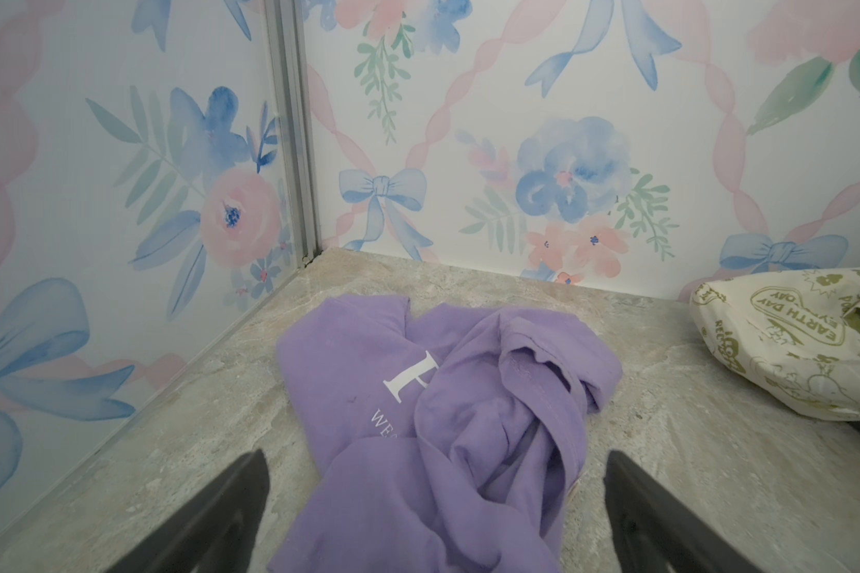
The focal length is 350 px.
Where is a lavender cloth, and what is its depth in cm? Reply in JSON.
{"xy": [449, 464], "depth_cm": 20.7}
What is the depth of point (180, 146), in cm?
35.1
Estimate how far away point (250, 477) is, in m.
0.085
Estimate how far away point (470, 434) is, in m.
0.228
